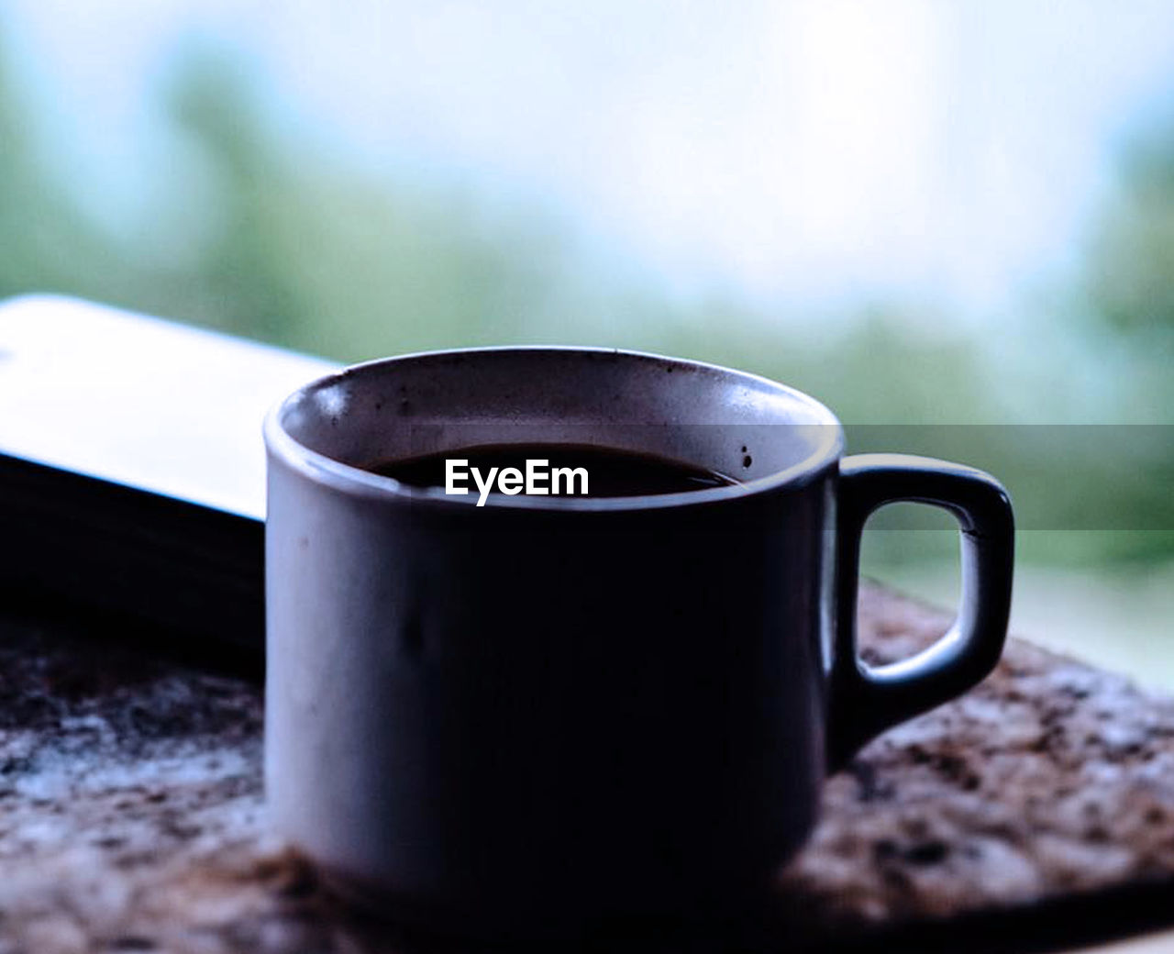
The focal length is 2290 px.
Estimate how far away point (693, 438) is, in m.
0.36
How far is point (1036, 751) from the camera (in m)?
0.40
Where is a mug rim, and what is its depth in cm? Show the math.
Location: (548, 504)
Edge pixels: (267, 443), (839, 448)
Size in pixels = sqrt((839 - 267)^2 + (448 - 443)^2) = 572 px
Actual size: about 7.8 cm
Distance = focal length * actual size / size in pixels = 2290 * 7.8 / 572 = 31.2 cm
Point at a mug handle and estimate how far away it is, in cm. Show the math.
Location: (976, 609)
Edge pixels: (833, 770), (950, 463)
Size in pixels = sqrt((950 - 833)^2 + (770 - 463)^2) = 329 px
Actual size: about 5.0 cm
Distance = focal length * actual size / size in pixels = 2290 * 5.0 / 329 = 34.8 cm
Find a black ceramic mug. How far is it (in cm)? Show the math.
Location: (582, 636)
Edge pixels: (271, 682), (1011, 571)
Size in pixels = sqrt((1011 - 271)^2 + (682 - 571)^2) = 748 px
Actual size: about 10.3 cm
Distance = focal length * actual size / size in pixels = 2290 * 10.3 / 748 = 31.5 cm
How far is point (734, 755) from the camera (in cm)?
31.7
